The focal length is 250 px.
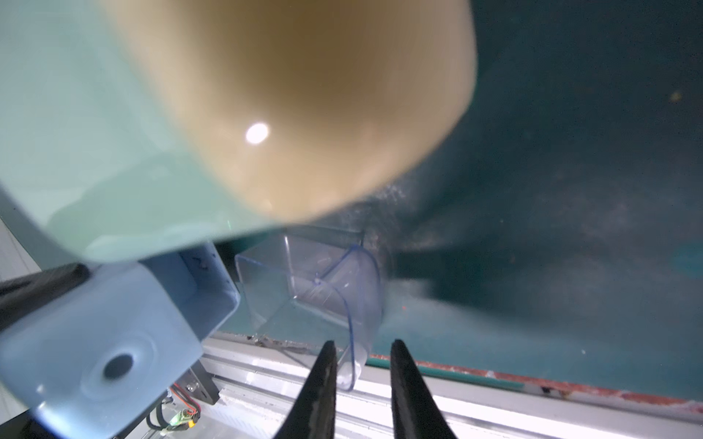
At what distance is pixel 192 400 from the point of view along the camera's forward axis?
1.008ft

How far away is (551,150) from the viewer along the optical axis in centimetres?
7.2

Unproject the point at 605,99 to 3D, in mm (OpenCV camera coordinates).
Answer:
(64, -28, 63)

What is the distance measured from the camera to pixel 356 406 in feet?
0.56

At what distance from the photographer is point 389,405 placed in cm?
15.5

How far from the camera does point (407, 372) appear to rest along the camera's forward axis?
7.6cm

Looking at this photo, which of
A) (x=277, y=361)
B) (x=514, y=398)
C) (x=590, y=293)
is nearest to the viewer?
(x=590, y=293)

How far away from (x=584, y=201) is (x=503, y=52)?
0.156 feet

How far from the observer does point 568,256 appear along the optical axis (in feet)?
0.27

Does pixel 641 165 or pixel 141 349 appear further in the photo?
pixel 141 349

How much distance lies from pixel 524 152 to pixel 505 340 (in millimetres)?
74

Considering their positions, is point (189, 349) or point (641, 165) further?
point (189, 349)

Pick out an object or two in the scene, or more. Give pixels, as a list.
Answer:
- clear plastic tray (304,289)

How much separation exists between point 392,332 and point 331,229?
0.06m

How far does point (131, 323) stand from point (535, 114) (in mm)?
158

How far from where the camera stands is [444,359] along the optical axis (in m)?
0.12

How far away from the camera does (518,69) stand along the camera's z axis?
0.223 feet

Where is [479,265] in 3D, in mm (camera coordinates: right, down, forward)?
(47, 18, 95)
